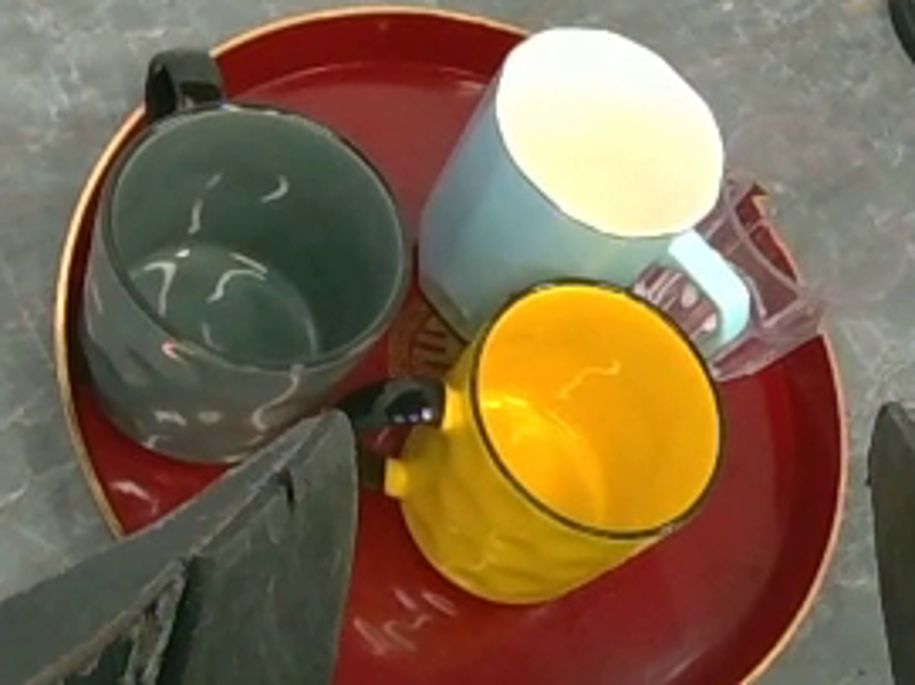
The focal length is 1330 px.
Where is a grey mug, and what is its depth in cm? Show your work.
Location: (251, 264)
Edges: (174, 458), (300, 116)
Apparent size = sqrt((300 - 174)**2 + (458 - 116)**2) = 364 px
Physical size ~ 11.5 cm
Distance = focal length * physical size / apparent size = 1330 * 11.5 / 364 = 42.0 cm
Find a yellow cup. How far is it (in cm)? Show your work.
Location: (558, 457)
Edges: (411, 525), (698, 354)
Apparent size = sqrt((698 - 411)**2 + (525 - 354)**2) = 334 px
Physical size ~ 11.0 cm
Distance = focal length * physical size / apparent size = 1330 * 11.0 / 334 = 43.8 cm
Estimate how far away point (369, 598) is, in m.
0.437
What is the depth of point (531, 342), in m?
0.441
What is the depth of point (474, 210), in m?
0.438
